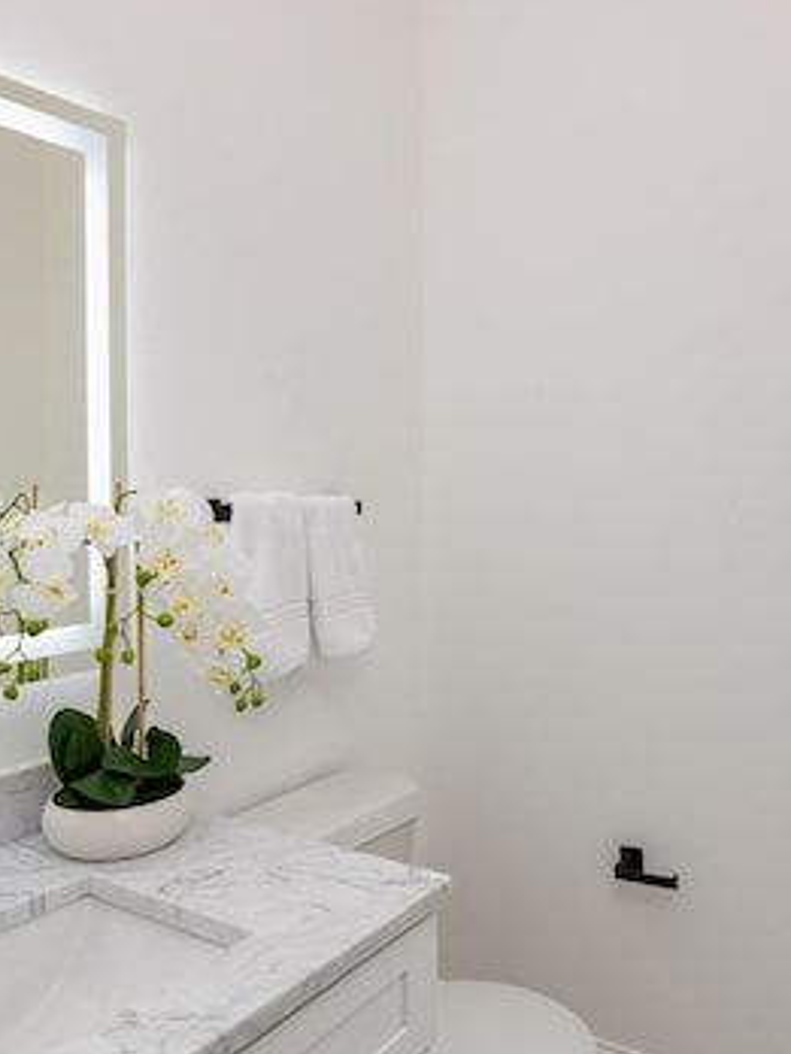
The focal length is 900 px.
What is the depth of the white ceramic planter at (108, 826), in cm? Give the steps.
Edge pixels: (42, 834), (190, 822)
Physical span ≈ 18.5 cm
Span in the image = √((190 − 42)² + (834 − 822)²) = 148 px
Depth = focal length × physical span / span in the image = 900 × 18.5 / 148 = 112.5 cm
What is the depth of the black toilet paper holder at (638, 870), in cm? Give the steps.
Edge pixels: (612, 866), (679, 879)
Physical span ≈ 13.1 cm
Span in the image = √((679 − 612)² + (879 − 866)²) = 68 px
Depth = focal length × physical span / span in the image = 900 × 13.1 / 68 = 173.4 cm
